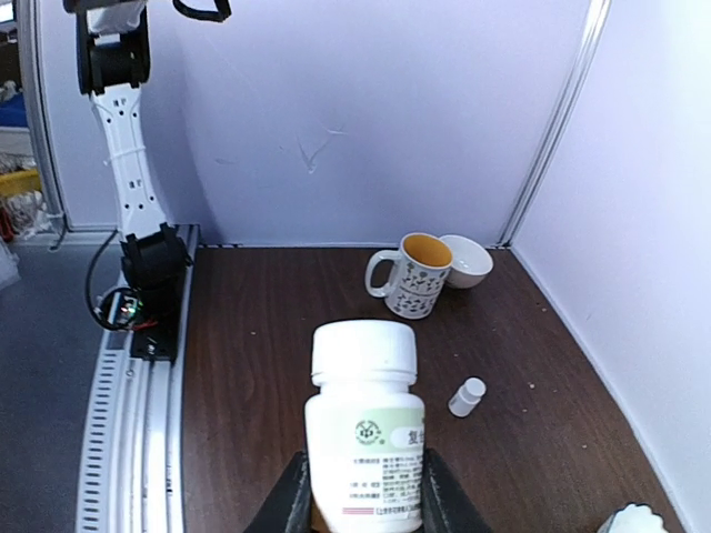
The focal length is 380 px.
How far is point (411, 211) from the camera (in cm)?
80.2
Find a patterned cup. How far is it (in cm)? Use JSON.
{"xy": [411, 291], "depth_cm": 57.9}
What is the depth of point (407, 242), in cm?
59.4
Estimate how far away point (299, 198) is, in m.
0.718
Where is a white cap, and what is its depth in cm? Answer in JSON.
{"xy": [351, 349], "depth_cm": 8.1}
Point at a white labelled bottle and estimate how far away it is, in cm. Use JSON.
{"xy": [363, 416], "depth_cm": 7.3}
